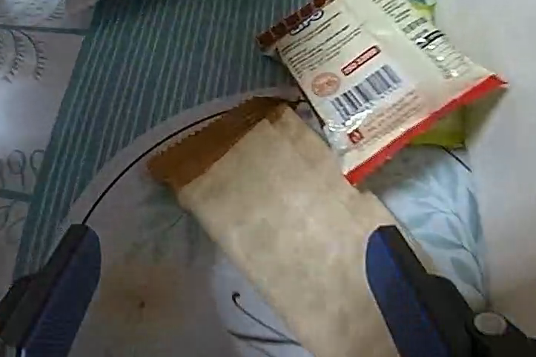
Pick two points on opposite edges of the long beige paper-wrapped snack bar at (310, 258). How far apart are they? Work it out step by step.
Physical size ~ 5.1 cm
Edges: (266, 298), (377, 200)
Size in pixels = sqrt((377 - 266)**2 + (298 - 200)**2) = 148 px
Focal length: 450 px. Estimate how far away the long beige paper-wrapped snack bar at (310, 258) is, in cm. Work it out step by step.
Distance = focal length * physical size / size in pixels = 450 * 5.1 / 148 = 15.5 cm
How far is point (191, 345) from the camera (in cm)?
14.4
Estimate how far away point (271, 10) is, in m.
0.220
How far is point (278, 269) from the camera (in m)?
0.150
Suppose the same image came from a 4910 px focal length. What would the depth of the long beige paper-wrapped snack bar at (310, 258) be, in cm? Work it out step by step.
Distance = focal length * physical size / size in pixels = 4910 * 5.1 / 148 = 169.2 cm
